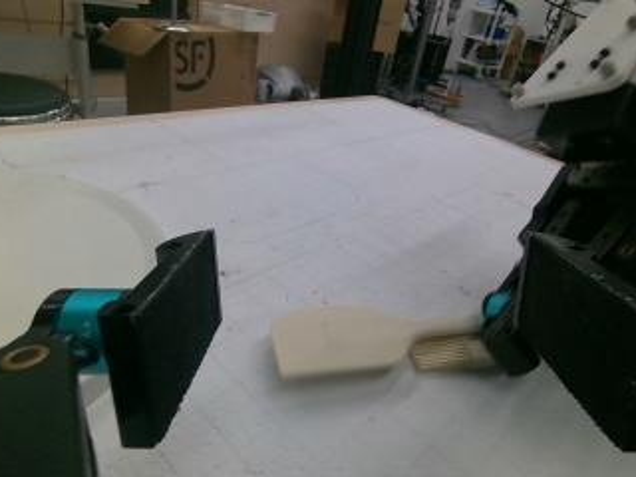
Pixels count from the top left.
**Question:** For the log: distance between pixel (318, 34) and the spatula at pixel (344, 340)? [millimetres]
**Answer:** 3408 millimetres

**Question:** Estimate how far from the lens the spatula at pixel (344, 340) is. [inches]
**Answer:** 8.2 inches

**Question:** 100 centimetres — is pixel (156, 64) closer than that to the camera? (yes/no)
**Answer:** No

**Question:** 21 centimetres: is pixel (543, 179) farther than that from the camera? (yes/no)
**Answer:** Yes

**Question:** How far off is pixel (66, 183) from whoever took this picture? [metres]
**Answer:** 0.275 metres

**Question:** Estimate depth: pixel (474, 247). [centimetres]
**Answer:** 31.9 centimetres

